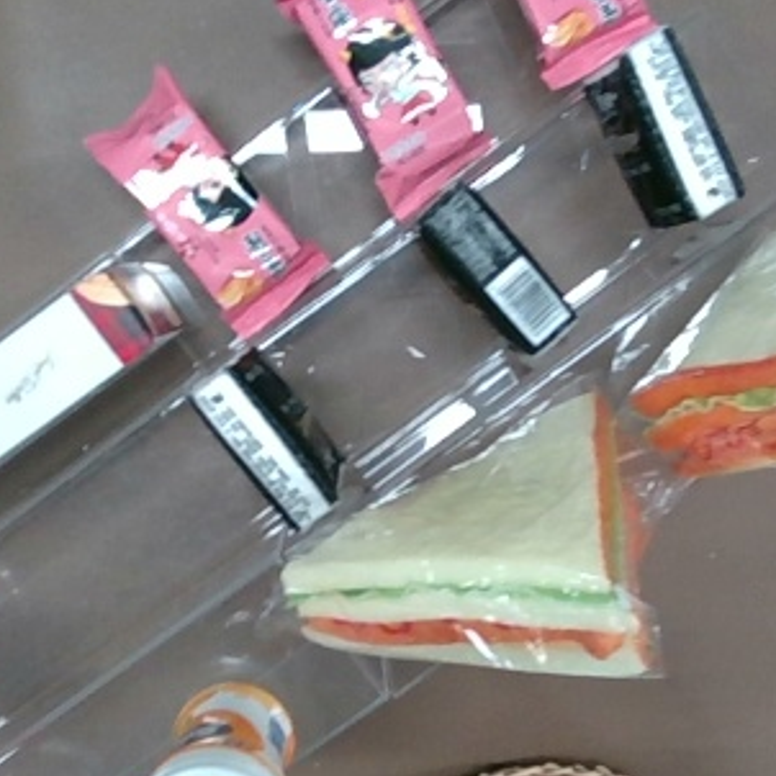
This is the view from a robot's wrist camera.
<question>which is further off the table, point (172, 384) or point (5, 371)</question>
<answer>Point (5, 371) is higher.</answer>
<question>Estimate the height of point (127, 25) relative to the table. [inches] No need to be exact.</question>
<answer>It's 0 inches up.</answer>
